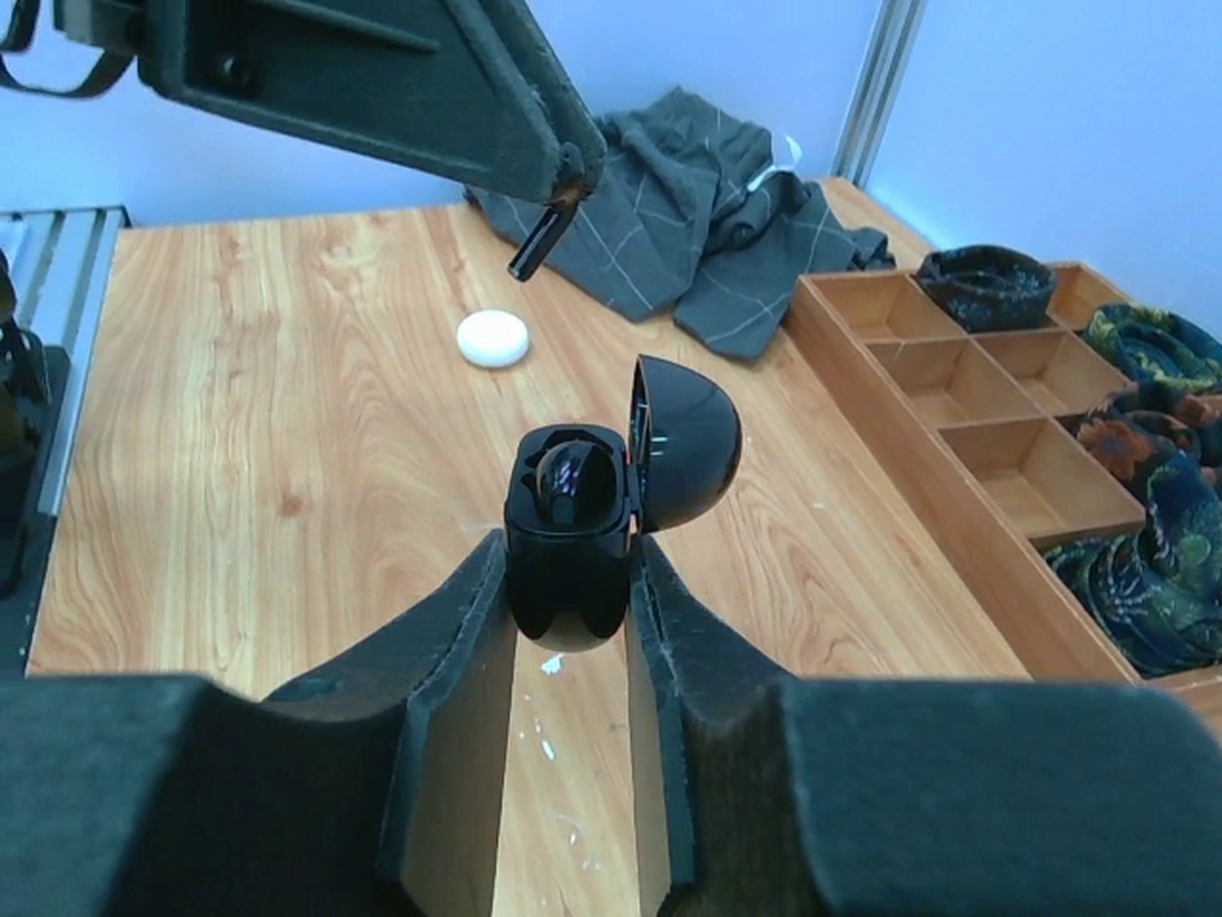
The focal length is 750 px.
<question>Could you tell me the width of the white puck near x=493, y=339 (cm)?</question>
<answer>Best guess: 4.8 cm.</answer>
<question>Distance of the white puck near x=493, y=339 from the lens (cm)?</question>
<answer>Estimated at 50.9 cm.</answer>
